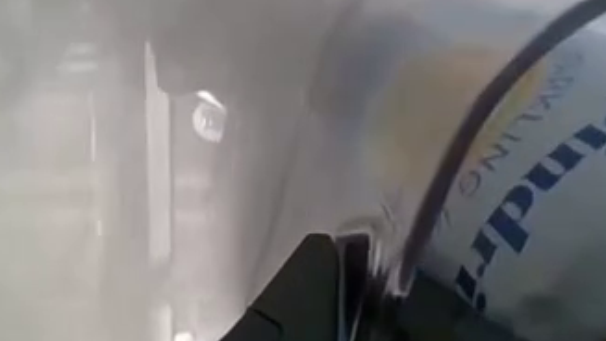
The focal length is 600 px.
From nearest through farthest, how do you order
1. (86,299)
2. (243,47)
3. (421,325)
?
(421,325)
(243,47)
(86,299)

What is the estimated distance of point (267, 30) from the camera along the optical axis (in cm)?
16.3

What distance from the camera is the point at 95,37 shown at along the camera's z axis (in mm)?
156

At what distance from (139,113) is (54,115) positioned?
0.076 feet

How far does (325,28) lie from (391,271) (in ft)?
0.31

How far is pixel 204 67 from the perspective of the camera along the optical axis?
0.540 ft

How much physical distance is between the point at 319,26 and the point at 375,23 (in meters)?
0.02

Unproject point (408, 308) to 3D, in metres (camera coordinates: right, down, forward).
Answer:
(0.013, 0.017, 0.075)

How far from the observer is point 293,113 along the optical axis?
174 millimetres

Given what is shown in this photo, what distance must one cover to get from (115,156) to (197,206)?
28mm

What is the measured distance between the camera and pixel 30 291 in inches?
7.24

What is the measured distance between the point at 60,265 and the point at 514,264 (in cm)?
14.6

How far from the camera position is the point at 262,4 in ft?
0.53

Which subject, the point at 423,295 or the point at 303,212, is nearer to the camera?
the point at 423,295

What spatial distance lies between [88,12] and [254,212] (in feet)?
0.24

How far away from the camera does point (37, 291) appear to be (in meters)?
0.18

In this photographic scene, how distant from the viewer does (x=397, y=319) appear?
0.07 m

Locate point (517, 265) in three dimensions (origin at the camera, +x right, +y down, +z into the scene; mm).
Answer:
(28, 12, 78)

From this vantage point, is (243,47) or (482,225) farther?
(243,47)

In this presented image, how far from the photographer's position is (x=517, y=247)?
7.9 centimetres

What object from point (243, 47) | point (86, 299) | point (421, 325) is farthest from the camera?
point (86, 299)

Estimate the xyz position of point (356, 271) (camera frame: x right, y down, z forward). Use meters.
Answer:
(0.008, 0.015, 0.089)

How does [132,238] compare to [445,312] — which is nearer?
[445,312]
